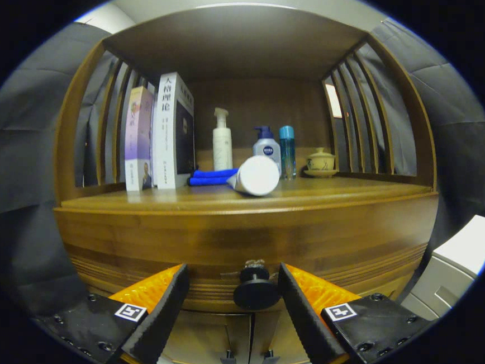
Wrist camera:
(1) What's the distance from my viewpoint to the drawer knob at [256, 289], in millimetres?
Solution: Maybe 111 millimetres.
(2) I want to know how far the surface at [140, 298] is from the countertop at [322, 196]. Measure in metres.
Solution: Roughly 0.175 metres.
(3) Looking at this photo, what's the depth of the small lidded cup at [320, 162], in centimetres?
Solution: Somewhere near 40.8 centimetres.
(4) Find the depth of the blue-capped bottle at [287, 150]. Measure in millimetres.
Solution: 408 millimetres.
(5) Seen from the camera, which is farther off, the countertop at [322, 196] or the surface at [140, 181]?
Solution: My answer is the surface at [140, 181].
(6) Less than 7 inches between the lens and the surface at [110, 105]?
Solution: Nope.
